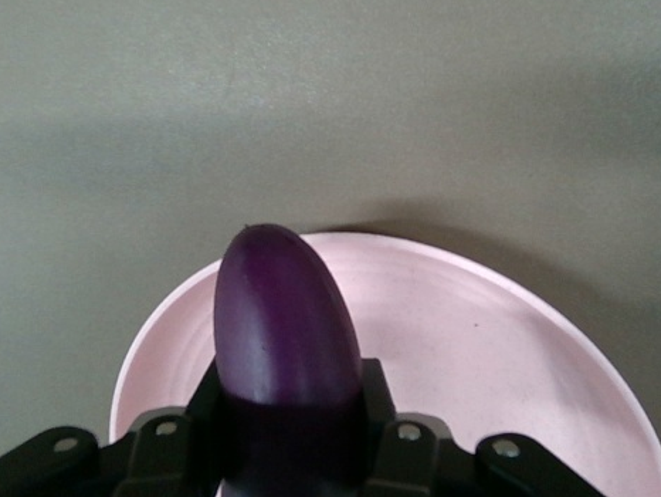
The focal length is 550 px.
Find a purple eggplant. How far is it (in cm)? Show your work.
Pixel: (285, 337)
Edges: (222, 382), (361, 377)
Size in pixels = sqrt((361 - 222)^2 + (382 - 377)^2) = 139 px
Real size ≈ 3.4 cm
Depth = focal length * real size / size in pixels = 550 * 3.4 / 139 = 13.5 cm
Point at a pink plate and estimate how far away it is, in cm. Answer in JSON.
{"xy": [477, 354], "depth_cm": 18.3}
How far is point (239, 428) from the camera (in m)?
0.129
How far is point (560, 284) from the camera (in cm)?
17.9
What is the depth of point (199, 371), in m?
0.214
